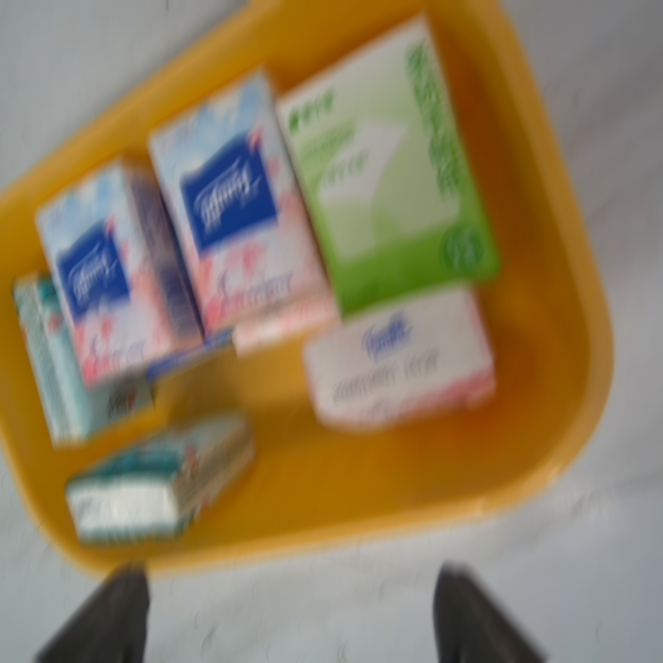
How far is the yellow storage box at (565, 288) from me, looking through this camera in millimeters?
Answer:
127
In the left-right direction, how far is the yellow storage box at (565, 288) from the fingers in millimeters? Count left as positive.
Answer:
-77
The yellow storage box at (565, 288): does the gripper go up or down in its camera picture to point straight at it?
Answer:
up
